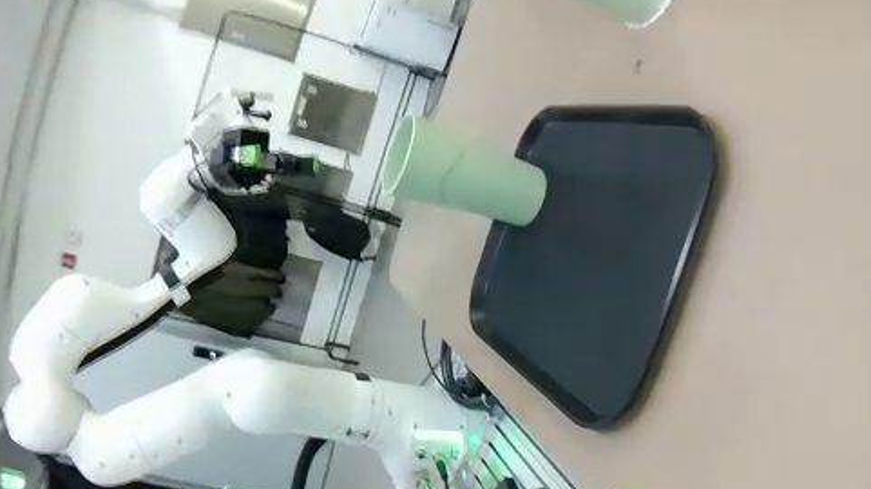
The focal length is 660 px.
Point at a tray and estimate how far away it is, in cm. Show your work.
Location: (598, 256)
Opposite edges: (543, 392), (640, 107)
Span in the image = √((640 - 543)² + (392 - 107)²) = 301 px
True span ≈ 26.3 cm
Distance from the camera = focal length · true span / span in the image = 660 · 26.3 / 301 = 57.7 cm
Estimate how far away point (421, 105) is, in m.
4.35
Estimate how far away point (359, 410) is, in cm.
97.9
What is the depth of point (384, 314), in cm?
408.6
